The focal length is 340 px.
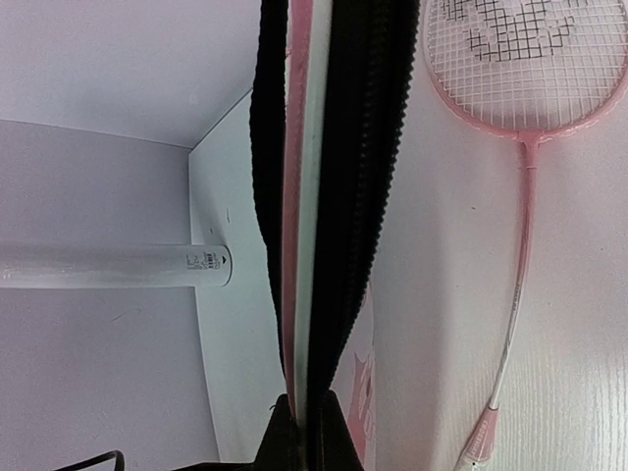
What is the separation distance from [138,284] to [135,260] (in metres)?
0.035

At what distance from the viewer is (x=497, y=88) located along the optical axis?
0.232 meters

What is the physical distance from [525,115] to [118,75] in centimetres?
54.8

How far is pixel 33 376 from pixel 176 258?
0.327 metres

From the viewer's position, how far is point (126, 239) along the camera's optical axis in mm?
565

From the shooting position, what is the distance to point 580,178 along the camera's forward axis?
0.610 ft

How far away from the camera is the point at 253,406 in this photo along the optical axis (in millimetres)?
465

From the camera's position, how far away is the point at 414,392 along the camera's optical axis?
0.278 m

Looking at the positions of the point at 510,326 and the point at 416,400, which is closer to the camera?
the point at 510,326

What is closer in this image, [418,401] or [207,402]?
[418,401]

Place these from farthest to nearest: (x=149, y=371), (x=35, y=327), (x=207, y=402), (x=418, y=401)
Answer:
(x=207, y=402), (x=149, y=371), (x=35, y=327), (x=418, y=401)

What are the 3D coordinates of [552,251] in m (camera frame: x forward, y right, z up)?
(0.201, 0.179, -0.011)

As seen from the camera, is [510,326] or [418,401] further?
[418,401]

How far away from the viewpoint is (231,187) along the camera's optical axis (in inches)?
21.21

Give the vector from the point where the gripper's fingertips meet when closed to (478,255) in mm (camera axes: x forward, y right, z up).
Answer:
(154, 138, 36)

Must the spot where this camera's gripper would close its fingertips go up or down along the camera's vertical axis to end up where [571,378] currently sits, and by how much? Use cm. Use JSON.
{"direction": "down", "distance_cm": 5.2}

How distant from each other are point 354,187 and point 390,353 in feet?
0.925

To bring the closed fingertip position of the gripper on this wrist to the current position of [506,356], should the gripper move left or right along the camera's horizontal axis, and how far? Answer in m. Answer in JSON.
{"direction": "right", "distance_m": 0.157}

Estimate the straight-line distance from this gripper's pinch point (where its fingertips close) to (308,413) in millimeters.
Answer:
25

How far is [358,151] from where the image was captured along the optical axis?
0.055 metres

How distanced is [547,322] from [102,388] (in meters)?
0.618

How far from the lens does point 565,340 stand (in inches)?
7.38

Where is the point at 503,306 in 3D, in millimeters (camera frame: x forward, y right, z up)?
(227, 152, -55)

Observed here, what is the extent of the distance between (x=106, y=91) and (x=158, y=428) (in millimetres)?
598

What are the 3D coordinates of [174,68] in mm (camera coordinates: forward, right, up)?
(459, -209, 264)

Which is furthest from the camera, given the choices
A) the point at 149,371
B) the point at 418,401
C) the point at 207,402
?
the point at 207,402

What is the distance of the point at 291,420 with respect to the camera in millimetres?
72
